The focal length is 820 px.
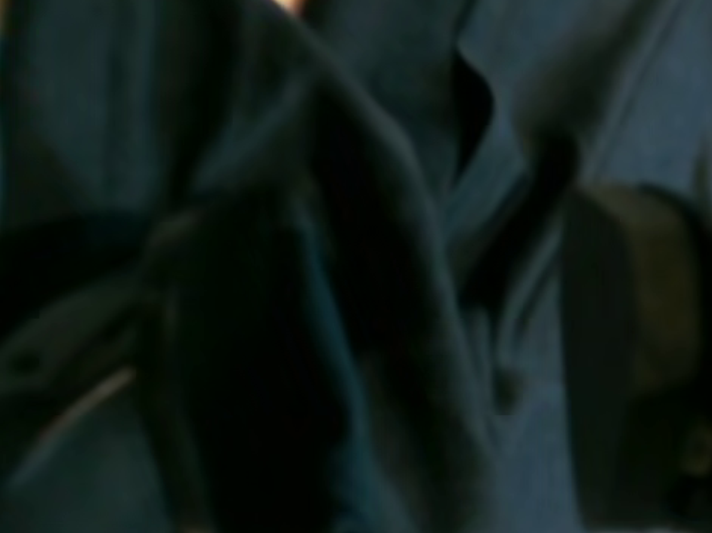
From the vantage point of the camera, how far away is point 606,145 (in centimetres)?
23.4

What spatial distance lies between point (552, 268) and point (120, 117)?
121 mm

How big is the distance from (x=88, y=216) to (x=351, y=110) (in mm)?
44

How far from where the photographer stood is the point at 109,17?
0.424 ft

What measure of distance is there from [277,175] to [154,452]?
0.196ft

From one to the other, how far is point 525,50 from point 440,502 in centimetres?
12.8

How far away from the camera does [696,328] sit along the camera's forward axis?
3.29 inches

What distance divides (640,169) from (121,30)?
7.38 inches

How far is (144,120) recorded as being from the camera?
5.21 inches

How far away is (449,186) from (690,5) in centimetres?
17.0

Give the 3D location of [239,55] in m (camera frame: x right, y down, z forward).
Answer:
(-0.018, -0.034, 0.138)

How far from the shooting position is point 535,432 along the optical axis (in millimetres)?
207

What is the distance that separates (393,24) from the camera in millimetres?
182

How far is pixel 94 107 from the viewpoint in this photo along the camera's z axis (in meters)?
0.126

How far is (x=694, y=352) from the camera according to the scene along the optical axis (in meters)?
0.083

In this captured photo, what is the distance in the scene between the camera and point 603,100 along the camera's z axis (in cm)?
23.6

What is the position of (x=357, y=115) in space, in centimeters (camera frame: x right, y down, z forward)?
(0.1, -2.5, 13.8)

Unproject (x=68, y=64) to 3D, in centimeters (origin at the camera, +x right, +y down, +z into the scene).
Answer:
(-4.1, -2.9, 12.4)
